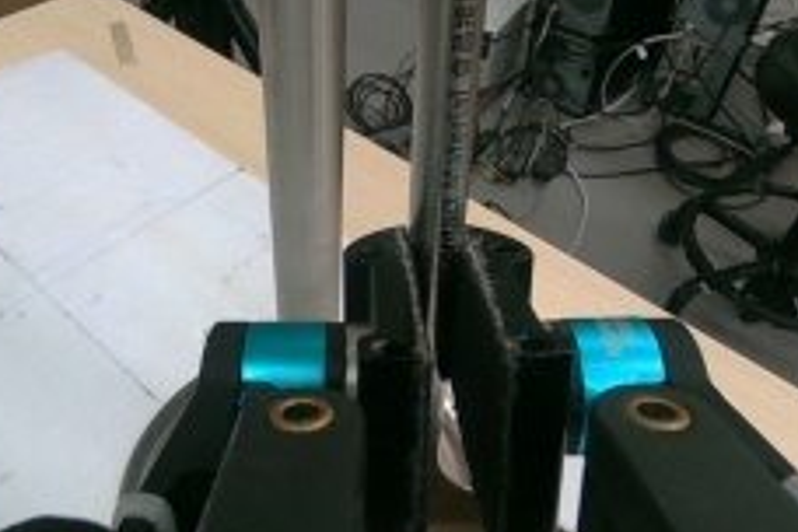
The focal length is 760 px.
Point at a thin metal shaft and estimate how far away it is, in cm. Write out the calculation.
Pixel: (295, 19)
Endpoints: (264, 82), (341, 82)
Size in pixels = 341 - 264 = 77 px
Physical size ≈ 1.6 cm
Depth = focal length * physical size / size in pixels = 760 * 1.6 / 77 = 15.8 cm
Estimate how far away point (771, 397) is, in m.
0.36
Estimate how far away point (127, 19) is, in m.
0.59
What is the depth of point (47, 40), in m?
0.56
